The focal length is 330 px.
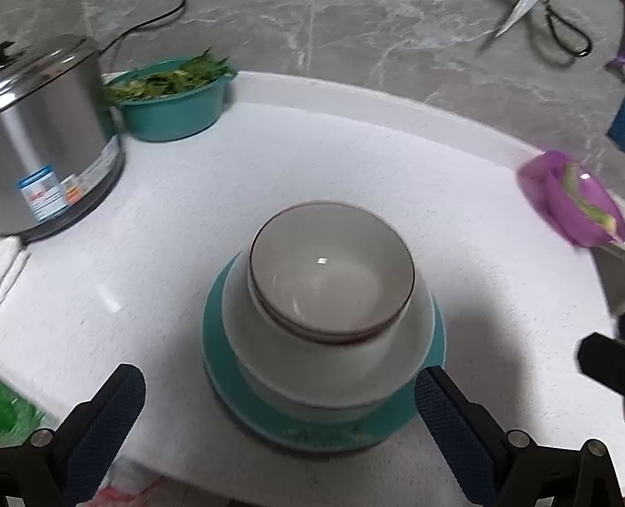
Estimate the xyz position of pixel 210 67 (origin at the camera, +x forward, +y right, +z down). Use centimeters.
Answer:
(43.8, -15.2, -29.6)

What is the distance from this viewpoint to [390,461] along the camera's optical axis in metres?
0.213

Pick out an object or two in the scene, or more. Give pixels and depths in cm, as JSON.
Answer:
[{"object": "white tabletop", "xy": [183, 232], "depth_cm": 32.6}, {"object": "teal plate", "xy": [231, 392], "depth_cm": 19.9}]

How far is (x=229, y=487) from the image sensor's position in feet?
0.612

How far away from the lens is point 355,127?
1.634ft

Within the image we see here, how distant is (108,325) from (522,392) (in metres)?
0.404

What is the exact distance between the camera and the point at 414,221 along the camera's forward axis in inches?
14.86

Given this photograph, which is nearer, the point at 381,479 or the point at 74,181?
the point at 381,479

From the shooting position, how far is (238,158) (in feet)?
1.356

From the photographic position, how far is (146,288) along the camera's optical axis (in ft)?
0.916

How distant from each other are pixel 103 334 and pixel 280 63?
1.514 feet

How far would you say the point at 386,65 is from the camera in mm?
438

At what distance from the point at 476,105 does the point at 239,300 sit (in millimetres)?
488

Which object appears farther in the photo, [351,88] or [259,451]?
[351,88]

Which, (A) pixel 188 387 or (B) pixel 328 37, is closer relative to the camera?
(A) pixel 188 387

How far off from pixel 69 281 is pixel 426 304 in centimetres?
33.3

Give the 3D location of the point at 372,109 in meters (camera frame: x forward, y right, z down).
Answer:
(0.491, 0.101, -0.234)

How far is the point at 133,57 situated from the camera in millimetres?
465
